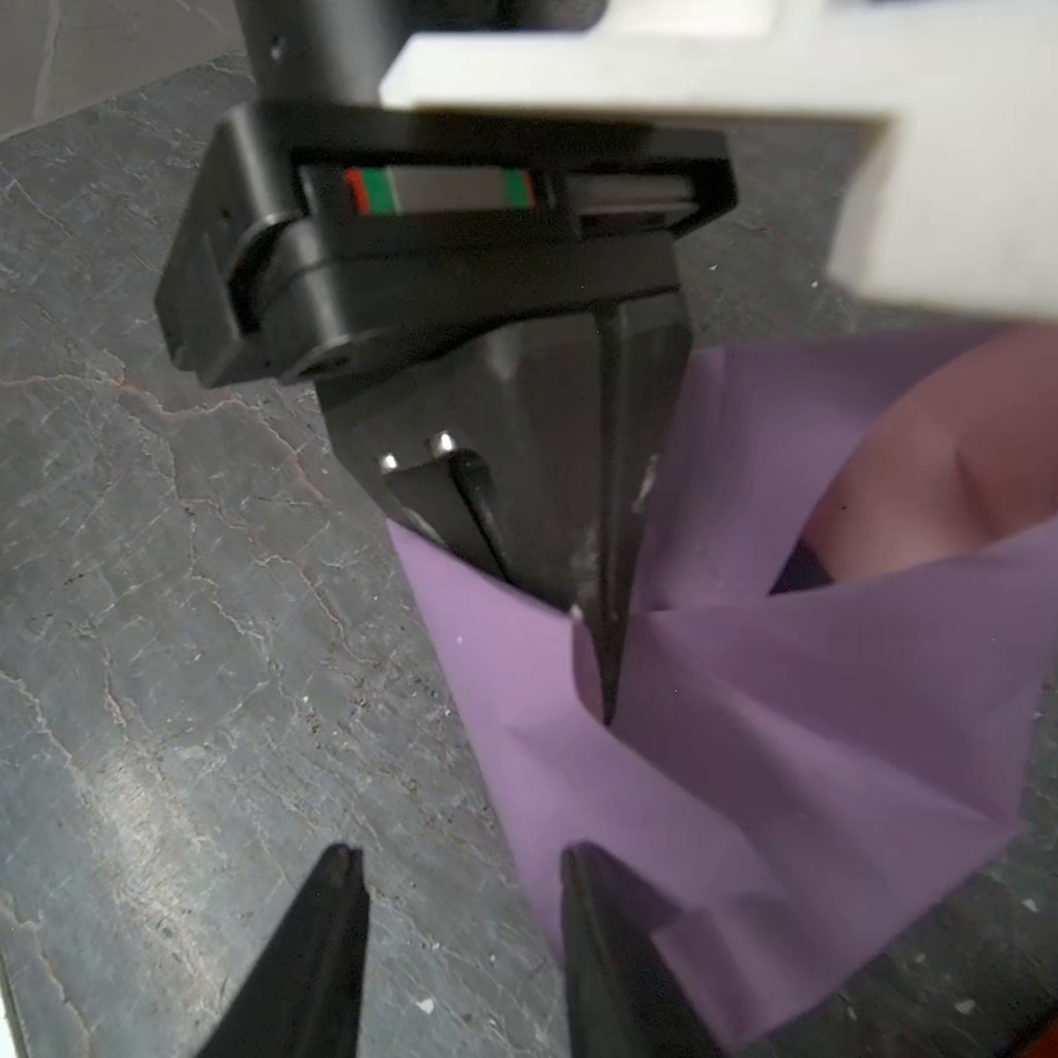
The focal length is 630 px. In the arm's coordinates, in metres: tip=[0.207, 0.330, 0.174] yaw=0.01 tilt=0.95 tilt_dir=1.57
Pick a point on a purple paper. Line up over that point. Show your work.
Purple paper: at (795, 783)
Going straight down, the gripper lands at: (455, 870)
Error right in the picture ≈ 0.068 m
Error up in the picture ≈ 0.013 m
Picture right, in the arm's axes = (cos(yaw), sin(yaw)) = (cos(0.01), sin(0.01)) = (1.000, 0.010)
Picture up, in the arm's axes = (-sin(yaw), cos(yaw)) = (-0.010, 1.000)
Move = error right × picture right + error up × picture up = 0.068 × (1.000, 0.010) + 0.013 × (-0.010, 1.000) = (0.068, 0.014) m
Goal = tip + move = (0.207, 0.330) + (0.068, 0.014) = (0.275, 0.344) m
Distance to move = √(0.068² + 0.014²) = 0.069 m
Lined up before moving (within 0.02 m)? 0.069 ≥ 0.02, so no
